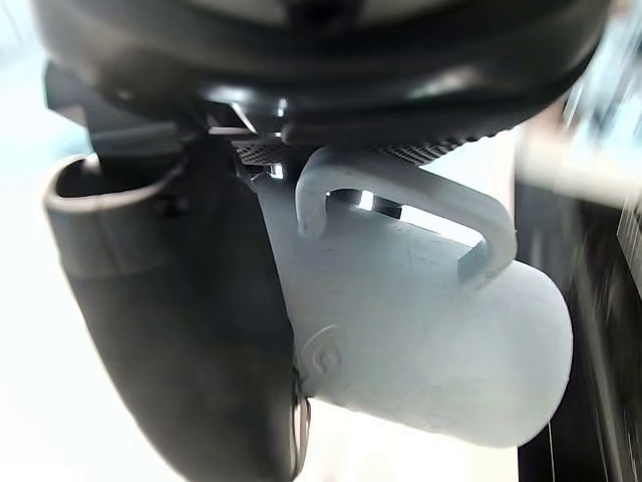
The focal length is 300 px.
Input: how far away is the point at x=154, y=418 from the camera in this shot
Output: That's 63 millimeters.
Input: how far away is the cup near x=421, y=341 from the camera in this shot
Output: That's 83 millimeters.
Input: how far away is the point at x=518, y=343 from the camera in this shot
Output: That's 85 millimeters.
Input: how far away is the point at x=290, y=378 from the camera in this shot
Output: That's 74 millimeters.
Input: how far away is the point at x=399, y=291 from the camera in this shot
Output: That's 84 millimeters.
